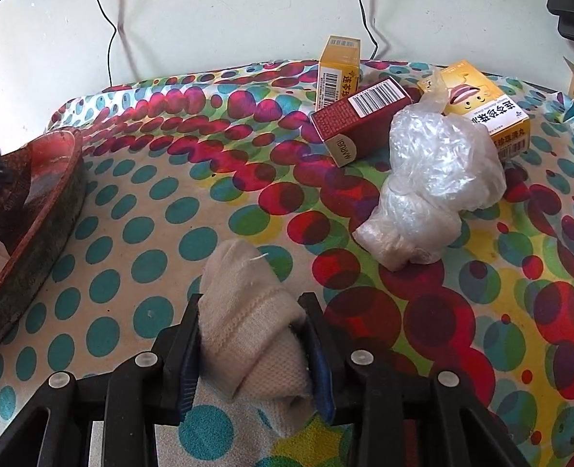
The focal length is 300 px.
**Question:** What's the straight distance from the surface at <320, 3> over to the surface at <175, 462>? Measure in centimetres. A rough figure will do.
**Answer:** 42 cm.

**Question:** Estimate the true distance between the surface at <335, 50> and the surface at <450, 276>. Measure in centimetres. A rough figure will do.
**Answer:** 19 cm.

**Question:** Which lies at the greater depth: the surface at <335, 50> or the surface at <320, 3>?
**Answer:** The surface at <320, 3>.

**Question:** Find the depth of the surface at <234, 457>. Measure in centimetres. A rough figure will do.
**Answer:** 9 cm.

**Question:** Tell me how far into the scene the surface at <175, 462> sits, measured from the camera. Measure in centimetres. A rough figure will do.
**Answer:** 9 cm.

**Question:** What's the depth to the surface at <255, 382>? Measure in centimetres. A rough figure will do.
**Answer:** 8 cm.

